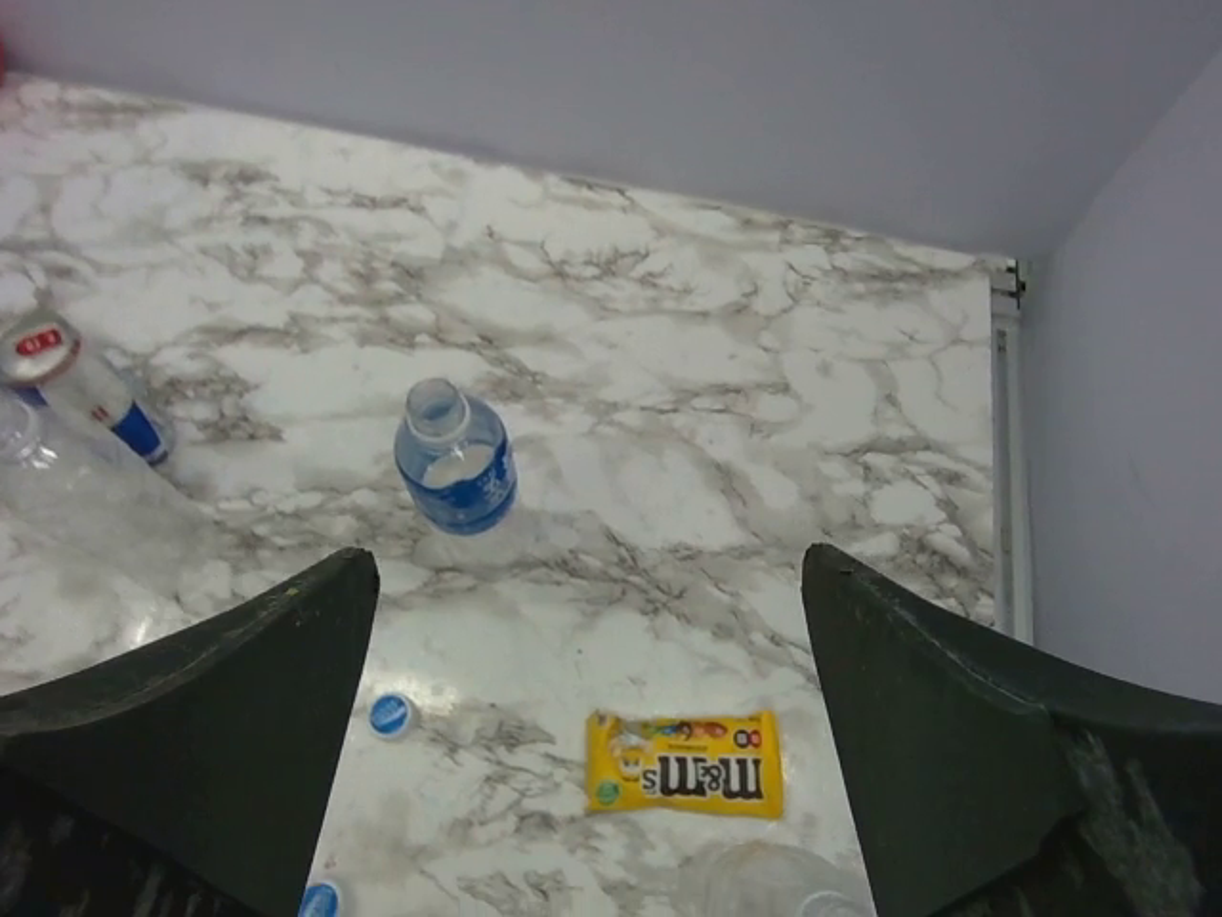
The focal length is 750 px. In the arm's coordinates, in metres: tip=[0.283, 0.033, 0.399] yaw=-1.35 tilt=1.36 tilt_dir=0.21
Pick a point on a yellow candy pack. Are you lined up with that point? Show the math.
Yellow candy pack: pixel (715, 765)
Spot straight below the gripper: (579, 767)
Error right in the image ≈ 0.086 m
Error up in the image ≈ -0.001 m
Image right, in the arm's axes = (cos(yaw), sin(yaw)) = (cos(-1.35), sin(-1.35)) = (0.219, -0.976)
Image up, in the arm's axes = (-sin(yaw), cos(yaw)) = (0.976, 0.219)
Move = error right * image right + error up * image up = 0.086 * (0.219, -0.976) + (-0.001) * (0.976, 0.219) = (0.018, -0.084) m
New position = tip + move = (0.283, 0.033) + (0.018, -0.084) = (0.301, -0.051) m
Distance to move = sqrt(0.018^2 + (-0.084)^2) = 0.086 m
Lined up (within 0.02 m)? 0.086 >= 0.02, so no
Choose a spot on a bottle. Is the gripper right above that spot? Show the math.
Bottle: pixel (451, 440)
Spot straight below the gripper: (579, 767)
Error right in the image ≈ -0.068 m
Error up in the image ≈ 0.137 m
Image right, in the arm's axes = (cos(yaw), sin(yaw)) = (cos(-1.35), sin(-1.35)) = (0.219, -0.976)
Image up, in the arm's axes = (-sin(yaw), cos(yaw)) = (0.976, 0.219)
Move = error right * image right + error up * image up = -0.068 * (0.219, -0.976) + 0.137 * (0.976, 0.219) = (0.119, 0.096) m
New position = tip + move = (0.283, 0.033) + (0.119, 0.096) = (0.402, 0.129) m
Distance to move = sqrt(0.119^2 + 0.096^2) = 0.153 m
Lined up (within 0.02 m)? 0.153 >= 0.02, so no
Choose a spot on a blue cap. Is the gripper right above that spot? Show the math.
Blue cap: pixel (392, 707)
Spot straight below the gripper: (579, 767)
Error right in the image ≈ -0.122 m
Error up in the image ≈ 0.035 m
Image right, in the arm's axes = (cos(yaw), sin(yaw)) = (cos(-1.35), sin(-1.35)) = (0.219, -0.976)
Image up, in the arm's axes = (-sin(yaw), cos(yaw)) = (0.976, 0.219)
Move = error right * image right + error up * image up = -0.122 * (0.219, -0.976) + 0.035 * (0.976, 0.219) = (0.007, 0.127) m
New position = tip + move = (0.283, 0.033) + (0.007, 0.127) = (0.290, 0.160) m
Distance to move = sqrt(0.007^2 + 0.127^2) = 0.127 m
Lined up (within 0.02 m)? 0.127 >= 0.02, so no
